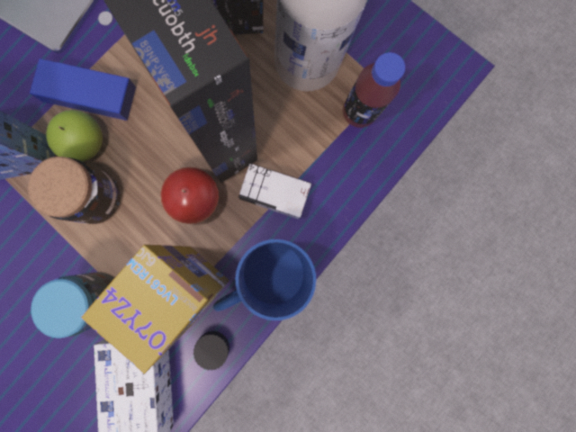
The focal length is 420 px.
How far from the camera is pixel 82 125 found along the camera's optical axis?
0.48 meters

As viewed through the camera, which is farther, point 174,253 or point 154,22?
point 174,253

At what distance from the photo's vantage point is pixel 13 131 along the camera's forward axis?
431mm

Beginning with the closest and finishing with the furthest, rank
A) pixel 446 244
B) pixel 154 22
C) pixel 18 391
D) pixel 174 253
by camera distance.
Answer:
pixel 154 22 < pixel 174 253 < pixel 18 391 < pixel 446 244

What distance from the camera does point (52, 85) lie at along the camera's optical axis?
506 mm

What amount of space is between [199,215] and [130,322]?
7.39 inches

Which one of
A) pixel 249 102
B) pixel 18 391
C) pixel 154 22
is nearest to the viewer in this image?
pixel 154 22

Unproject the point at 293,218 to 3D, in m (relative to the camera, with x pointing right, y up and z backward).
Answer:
(0.007, -0.003, -0.544)

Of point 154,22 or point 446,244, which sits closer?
point 154,22

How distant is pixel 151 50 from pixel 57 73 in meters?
0.34

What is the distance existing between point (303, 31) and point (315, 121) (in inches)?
6.11

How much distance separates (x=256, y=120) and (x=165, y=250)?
24.9 cm

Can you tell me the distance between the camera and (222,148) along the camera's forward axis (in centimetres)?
39.7

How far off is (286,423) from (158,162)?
0.89m

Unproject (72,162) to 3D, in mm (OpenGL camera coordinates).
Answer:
(-232, 58, -433)

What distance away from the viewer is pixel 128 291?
0.32 metres

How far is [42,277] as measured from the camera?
0.52m

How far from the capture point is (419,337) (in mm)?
1181

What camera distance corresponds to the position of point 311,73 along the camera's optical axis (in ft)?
1.64

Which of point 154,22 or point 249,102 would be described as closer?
point 154,22

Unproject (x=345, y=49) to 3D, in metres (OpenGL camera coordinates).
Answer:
(0.064, 0.189, -0.482)

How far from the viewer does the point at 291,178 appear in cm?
51.7

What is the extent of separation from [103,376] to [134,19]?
37.0 centimetres
